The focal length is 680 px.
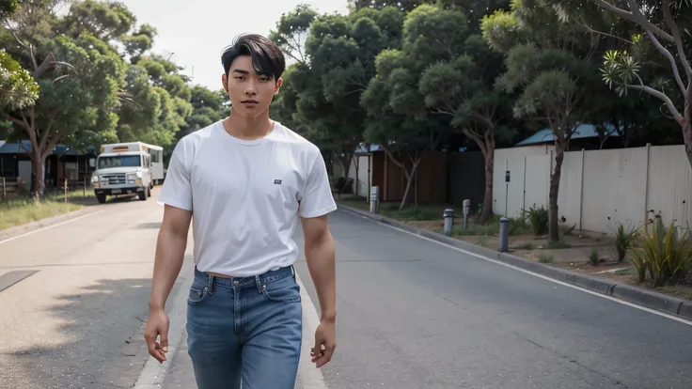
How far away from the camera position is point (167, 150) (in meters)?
70.2

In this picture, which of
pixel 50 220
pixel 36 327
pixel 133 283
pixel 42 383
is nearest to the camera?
pixel 42 383

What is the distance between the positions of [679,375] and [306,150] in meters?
4.20

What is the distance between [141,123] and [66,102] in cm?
1220

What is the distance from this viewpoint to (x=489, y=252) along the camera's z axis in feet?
44.0

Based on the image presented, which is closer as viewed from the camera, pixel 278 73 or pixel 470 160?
pixel 278 73

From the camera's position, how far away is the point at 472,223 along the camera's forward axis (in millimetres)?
20422

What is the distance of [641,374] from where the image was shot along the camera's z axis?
5395mm

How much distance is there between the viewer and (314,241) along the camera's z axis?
2754 mm

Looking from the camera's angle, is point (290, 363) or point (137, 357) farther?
point (137, 357)

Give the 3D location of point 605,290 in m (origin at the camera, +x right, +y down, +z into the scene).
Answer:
(3.57, 1.33, 9.37)

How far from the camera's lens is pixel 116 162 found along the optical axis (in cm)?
3297

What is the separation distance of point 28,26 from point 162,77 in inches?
912

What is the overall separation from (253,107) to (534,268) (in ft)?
31.6

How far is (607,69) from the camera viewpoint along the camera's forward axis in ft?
37.4

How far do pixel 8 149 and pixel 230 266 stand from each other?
4708cm

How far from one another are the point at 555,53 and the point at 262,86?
11.9 meters

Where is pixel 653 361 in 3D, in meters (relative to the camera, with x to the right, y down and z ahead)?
(2.62, 1.42, 5.79)

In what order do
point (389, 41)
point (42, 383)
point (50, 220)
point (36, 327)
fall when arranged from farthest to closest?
point (389, 41) → point (50, 220) → point (36, 327) → point (42, 383)

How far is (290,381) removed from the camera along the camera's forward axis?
253 centimetres

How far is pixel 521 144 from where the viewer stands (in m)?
23.8

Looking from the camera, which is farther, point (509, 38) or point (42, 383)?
point (509, 38)

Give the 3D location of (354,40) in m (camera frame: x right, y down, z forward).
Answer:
(0.34, -5.93, 26.19)
